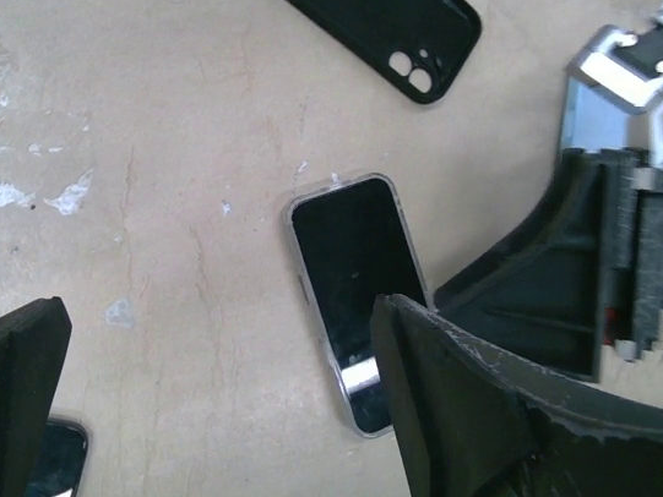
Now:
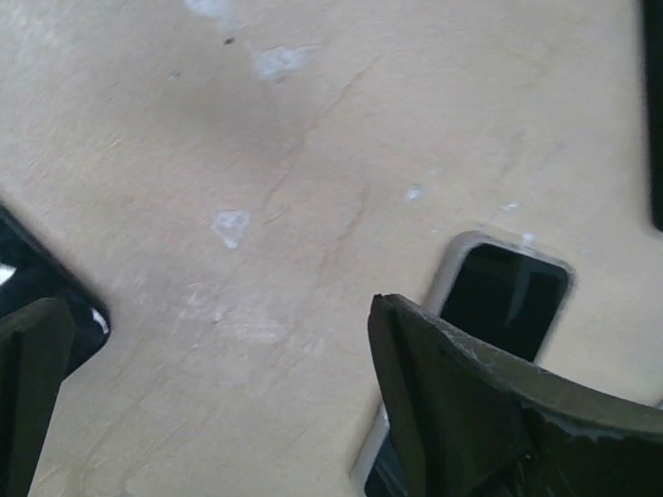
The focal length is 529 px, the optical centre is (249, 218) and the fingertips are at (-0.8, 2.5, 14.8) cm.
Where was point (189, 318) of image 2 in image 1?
[138, 392]
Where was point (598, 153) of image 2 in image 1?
[336, 90]
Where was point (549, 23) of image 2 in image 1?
[229, 46]
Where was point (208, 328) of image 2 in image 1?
[157, 390]
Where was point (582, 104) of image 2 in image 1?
[296, 72]
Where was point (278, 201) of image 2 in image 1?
[138, 275]
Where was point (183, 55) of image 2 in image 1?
[11, 235]
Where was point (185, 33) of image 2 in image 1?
[3, 221]
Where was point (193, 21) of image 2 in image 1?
[3, 212]
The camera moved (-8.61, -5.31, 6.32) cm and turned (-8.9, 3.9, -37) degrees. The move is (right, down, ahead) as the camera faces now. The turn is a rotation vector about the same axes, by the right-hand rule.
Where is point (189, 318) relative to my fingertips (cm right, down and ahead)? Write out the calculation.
Same point in image 1: (138, 392)
Lens distortion: small
Corrected for the turn = (138, 392) rotated by (8.9, -3.9, 37) degrees = (48, 202)
Shift in x = 48 − 189 = -141 px
Pixels from centre = 48 − 249 = -201 px
Depth = (focal length × move right − pixels from centre × move ahead) ÷ shift = (529 × (-8.61) − (-201) × 6.32) ÷ (-141) = (-4554.69 − (-1270.32)) ÷ (-141) = -3284.37 ÷ (-141) = 23.3 cm
Right of the camera = (x − centre x) × depth ÷ focal length = (189 − 249) × 23.3 ÷ 529 = -2.6 cm
Down from the camera = (y − centre y) × depth ÷ focal length = (318 − 218) × 23.3 ÷ 529 = 4.4 cm
Offset = (right, down, depth) − fingertips = (-2.6, 4.4, 23.3) − (-0.8, 2.5, 14.8) = (-1.8, 1.9, 8.5) cm
Would the fingertips close on that exact spot? no
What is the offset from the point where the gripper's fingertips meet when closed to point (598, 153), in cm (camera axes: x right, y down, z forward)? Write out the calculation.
Same point in image 1: (336, 90)
Lens distortion: small
Corrected for the turn = (336, 90) rotated by (8.9, -3.9, 37) degrees = (391, 78)
Shift in x = 391 − 598 = -207 px
Pixels from centre = 391 − 249 = 142 px
Depth = (focal length × move right − pixels from centre × move ahead) ÷ shift = (529 × (-8.61) − 142 × 6.32) ÷ (-207) = (-4554.69 − 897.44) ÷ (-207) = -5452.13 ÷ (-207) = 26.3 cm
Right of the camera ≈ 17.6 cm
Down from the camera ≈ -3.3 cm
Offset = (right, down, depth) − fingertips = (17.6, -3.3, 26.3) − (-0.8, 2.5, 14.8) = (18.4, -5.8, 11.5) cm
Would the fingertips close on that exact spot? no
